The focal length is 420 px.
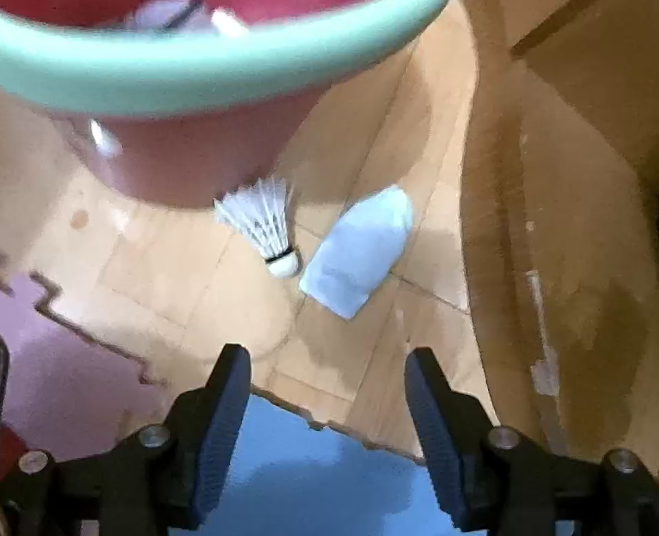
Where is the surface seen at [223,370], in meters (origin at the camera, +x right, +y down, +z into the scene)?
(-0.028, 0.027, 0.105)

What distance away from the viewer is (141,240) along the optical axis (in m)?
0.32

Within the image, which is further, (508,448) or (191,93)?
(191,93)

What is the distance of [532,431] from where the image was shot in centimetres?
34.5

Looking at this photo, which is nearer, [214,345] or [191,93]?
[191,93]

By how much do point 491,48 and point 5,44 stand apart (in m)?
0.46

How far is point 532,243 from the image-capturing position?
303 millimetres

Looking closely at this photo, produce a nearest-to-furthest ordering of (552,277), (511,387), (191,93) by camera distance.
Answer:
(191,93)
(552,277)
(511,387)

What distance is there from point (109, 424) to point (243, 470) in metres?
0.12

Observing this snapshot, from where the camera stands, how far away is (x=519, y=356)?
1.091 ft

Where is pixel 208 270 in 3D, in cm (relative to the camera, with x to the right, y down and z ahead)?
(-10.1, 0.3, 34.1)

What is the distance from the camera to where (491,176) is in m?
0.36

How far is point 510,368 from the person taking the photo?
358 mm

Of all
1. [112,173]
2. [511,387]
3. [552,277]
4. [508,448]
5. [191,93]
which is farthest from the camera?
[511,387]

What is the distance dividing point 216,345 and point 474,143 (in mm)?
327

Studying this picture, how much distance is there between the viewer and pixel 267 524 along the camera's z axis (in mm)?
321

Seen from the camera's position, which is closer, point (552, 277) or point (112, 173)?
point (112, 173)

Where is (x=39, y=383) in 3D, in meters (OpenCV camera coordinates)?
(-0.238, 0.099, 0.274)

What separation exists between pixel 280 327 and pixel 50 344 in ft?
0.66

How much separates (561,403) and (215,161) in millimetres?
323

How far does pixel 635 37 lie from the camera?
239 millimetres

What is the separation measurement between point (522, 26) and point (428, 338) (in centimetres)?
32.5

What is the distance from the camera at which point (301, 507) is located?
333 mm
